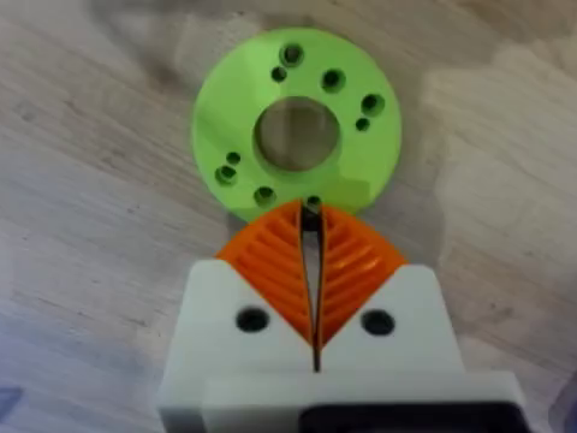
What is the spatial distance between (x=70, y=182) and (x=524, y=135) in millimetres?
224

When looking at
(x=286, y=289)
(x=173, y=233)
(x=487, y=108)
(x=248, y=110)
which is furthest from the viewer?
(x=173, y=233)

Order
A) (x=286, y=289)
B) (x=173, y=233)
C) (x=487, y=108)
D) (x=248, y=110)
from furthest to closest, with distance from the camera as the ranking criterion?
(x=173, y=233) > (x=487, y=108) > (x=248, y=110) > (x=286, y=289)

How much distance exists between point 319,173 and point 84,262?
0.132m

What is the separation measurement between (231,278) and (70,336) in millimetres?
160

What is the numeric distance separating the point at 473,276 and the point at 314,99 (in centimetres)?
13.1

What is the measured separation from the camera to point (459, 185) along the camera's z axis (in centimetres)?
22.1

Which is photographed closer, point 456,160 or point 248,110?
point 248,110

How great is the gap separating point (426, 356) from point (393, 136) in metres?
0.108

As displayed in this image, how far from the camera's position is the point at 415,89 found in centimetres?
20.3

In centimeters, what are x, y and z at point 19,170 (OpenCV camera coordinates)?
(-12.9, -2.2, 21.6)

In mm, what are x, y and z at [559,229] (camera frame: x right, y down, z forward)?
(145, 7, 230)

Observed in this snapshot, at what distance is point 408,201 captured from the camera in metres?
0.224

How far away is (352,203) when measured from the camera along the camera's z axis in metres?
0.204

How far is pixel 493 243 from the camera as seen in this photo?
23.3cm

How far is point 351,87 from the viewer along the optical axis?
184 mm

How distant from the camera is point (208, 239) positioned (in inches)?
9.06

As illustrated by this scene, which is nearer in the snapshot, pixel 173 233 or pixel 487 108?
pixel 487 108

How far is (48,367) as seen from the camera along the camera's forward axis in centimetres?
25.9

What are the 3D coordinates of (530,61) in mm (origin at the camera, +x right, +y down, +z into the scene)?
(113, -72, 199)

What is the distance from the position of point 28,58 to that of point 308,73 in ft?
0.410

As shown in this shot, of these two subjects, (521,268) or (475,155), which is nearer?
(475,155)

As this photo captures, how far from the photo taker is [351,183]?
0.199m
